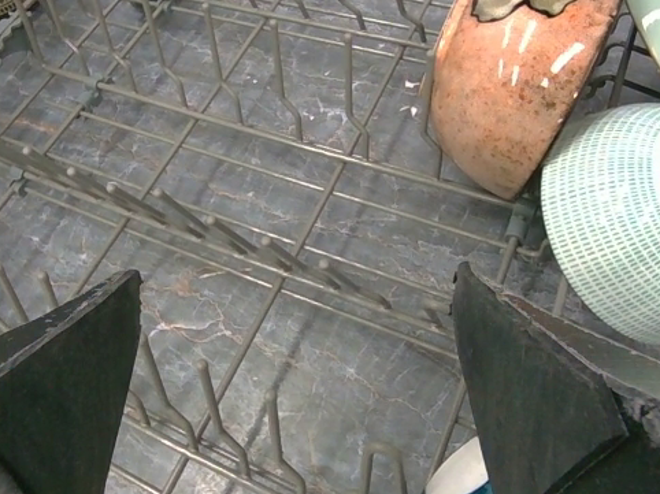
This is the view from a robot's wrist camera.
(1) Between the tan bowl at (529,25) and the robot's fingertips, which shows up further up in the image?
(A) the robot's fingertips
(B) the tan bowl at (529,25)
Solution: (B) the tan bowl at (529,25)
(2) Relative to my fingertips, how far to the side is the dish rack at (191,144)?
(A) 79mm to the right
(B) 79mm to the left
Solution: (B) 79mm to the left
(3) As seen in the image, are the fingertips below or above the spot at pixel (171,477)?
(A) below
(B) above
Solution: (B) above
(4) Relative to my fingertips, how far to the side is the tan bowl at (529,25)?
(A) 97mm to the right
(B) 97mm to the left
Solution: (A) 97mm to the right
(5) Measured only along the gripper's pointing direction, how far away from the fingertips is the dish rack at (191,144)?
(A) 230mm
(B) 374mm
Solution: (A) 230mm
